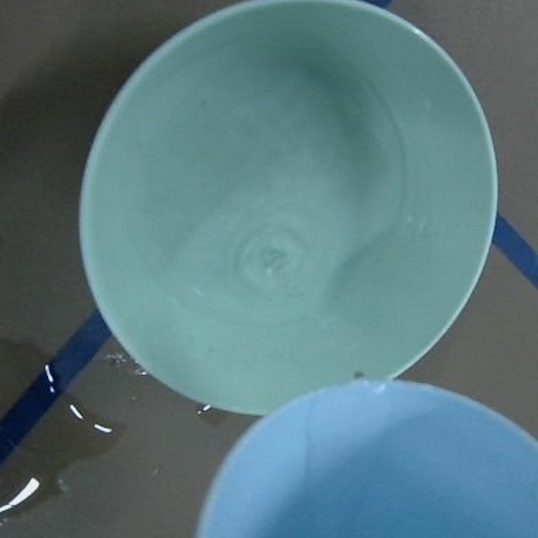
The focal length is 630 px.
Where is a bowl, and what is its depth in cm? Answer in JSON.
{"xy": [288, 188], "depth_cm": 21.3}
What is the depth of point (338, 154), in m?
0.213
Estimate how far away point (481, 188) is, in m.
0.193
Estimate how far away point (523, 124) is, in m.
0.237
